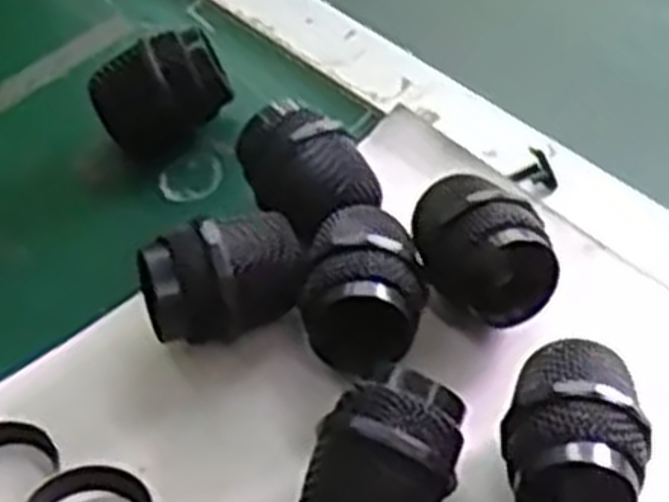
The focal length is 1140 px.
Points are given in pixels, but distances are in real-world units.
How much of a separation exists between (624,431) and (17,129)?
0.358 meters

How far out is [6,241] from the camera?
0.537 meters

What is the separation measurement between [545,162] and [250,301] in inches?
5.68

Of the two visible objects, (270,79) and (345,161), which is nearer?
(345,161)

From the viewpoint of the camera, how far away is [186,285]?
0.439 metres

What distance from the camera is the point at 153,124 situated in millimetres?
526

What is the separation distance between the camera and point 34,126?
1.914 feet

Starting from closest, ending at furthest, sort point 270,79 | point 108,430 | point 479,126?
point 108,430 → point 479,126 → point 270,79

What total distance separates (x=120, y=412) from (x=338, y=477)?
11.5cm

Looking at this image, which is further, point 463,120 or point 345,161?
point 463,120

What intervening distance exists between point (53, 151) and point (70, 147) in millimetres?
10

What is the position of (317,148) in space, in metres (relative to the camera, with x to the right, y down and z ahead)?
(-0.007, -0.042, 0.471)

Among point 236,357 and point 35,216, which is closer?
point 236,357

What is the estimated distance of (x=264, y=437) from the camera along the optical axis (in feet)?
1.408

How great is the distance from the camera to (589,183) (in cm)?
50.1

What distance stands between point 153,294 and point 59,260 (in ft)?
0.310

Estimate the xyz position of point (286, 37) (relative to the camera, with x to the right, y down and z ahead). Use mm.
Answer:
(-24, -111, 596)

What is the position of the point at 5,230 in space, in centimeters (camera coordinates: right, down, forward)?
(-15.2, -1.0, 54.4)

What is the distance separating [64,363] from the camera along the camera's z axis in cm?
47.4

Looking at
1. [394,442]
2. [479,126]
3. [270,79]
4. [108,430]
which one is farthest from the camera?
[270,79]

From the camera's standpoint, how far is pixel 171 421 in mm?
445

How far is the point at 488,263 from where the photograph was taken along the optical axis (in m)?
0.415

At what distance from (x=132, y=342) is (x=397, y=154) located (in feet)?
0.472
